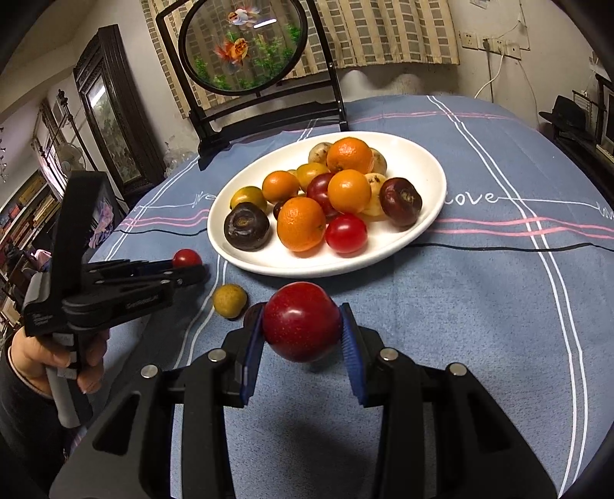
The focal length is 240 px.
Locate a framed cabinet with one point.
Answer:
(111, 111)

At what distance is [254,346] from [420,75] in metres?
1.174

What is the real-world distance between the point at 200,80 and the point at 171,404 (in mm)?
599

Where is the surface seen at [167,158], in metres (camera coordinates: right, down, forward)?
(-0.961, -0.646, 1.367)

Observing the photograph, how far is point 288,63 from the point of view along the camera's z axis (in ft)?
1.221

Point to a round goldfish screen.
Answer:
[244,46]

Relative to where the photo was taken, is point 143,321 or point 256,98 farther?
point 256,98

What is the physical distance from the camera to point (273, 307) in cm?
10.4

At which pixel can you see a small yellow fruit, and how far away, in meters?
[229, 300], 0.175 meters

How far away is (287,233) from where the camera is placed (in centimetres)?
18.5

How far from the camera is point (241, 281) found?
0.661 feet

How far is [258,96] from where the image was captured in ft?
1.433

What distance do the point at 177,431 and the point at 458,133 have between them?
0.502m

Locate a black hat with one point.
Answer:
[568, 113]

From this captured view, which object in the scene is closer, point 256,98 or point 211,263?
point 211,263

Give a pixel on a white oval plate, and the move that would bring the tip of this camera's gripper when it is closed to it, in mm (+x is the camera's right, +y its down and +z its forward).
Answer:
(422, 161), offset (129, -134, 94)

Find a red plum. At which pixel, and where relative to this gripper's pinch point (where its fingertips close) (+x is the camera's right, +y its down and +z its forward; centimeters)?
(301, 321), offset (-0.2, -0.6, -3.1)

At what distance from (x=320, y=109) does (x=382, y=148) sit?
0.799 ft

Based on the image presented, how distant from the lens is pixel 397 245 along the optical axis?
147 mm

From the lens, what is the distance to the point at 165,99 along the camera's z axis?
108.3 centimetres

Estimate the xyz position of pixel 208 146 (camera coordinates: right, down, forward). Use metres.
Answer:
(-0.241, -0.262, 0.520)

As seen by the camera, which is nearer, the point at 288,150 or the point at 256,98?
the point at 288,150

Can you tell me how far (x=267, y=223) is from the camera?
0.734ft
